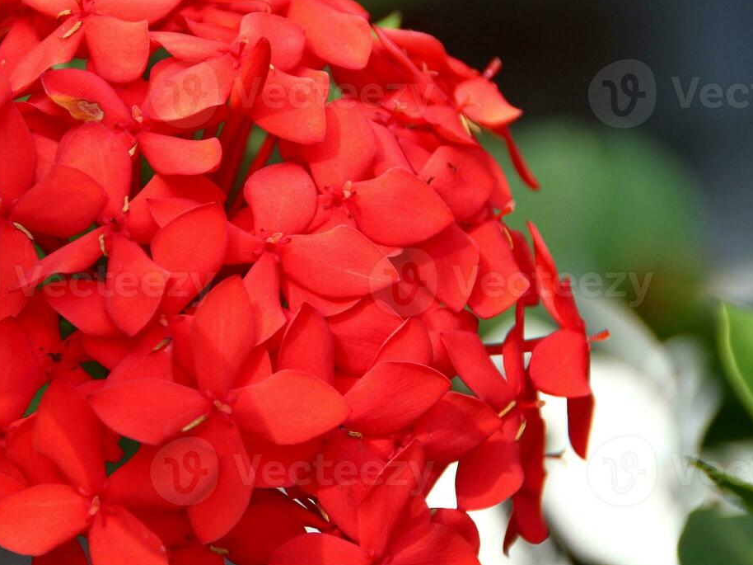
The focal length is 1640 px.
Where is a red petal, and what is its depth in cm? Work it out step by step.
Location: (226, 485)
Edge pixels: (213, 541), (227, 422)
Size in the image = √((227 - 213)² + (541 - 422)²) = 120 px
Actual size ≈ 1.6 cm
Depth = focal length · actual size / size in the image = 1640 · 1.6 / 120 = 21.9 cm
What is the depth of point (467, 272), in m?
0.243
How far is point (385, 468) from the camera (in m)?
0.229
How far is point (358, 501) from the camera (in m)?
0.229
